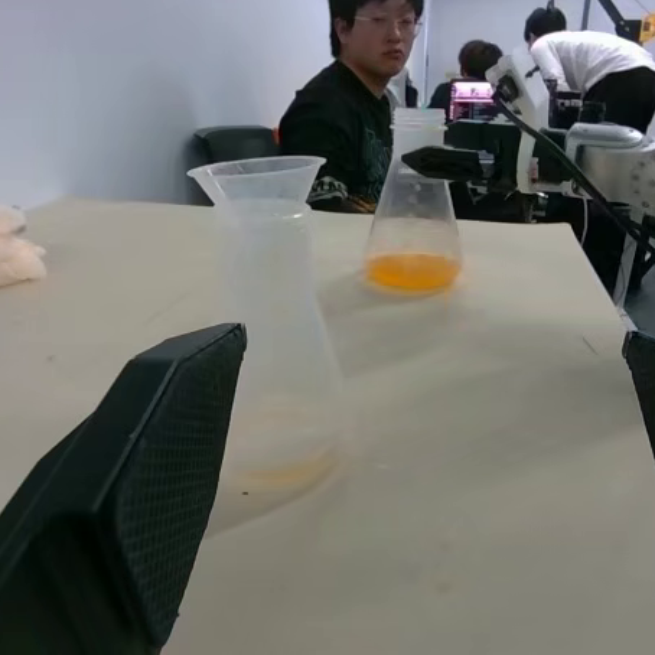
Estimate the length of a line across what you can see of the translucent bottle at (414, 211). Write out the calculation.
Real span ≈ 14.6 cm
Edges: (412, 290), (418, 110)
Apparent span = √((418 - 412)² + (290 - 110)²) = 180 px
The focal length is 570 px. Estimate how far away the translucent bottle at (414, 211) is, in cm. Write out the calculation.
Depth = focal length × real span / apparent span = 570 × 14.6 / 180 = 46.2 cm
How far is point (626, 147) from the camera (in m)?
0.384
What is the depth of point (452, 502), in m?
0.251
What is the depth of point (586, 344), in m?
0.391
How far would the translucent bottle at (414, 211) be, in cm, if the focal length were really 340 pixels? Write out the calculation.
Depth = focal length × real span / apparent span = 340 × 14.6 / 180 = 27.6 cm
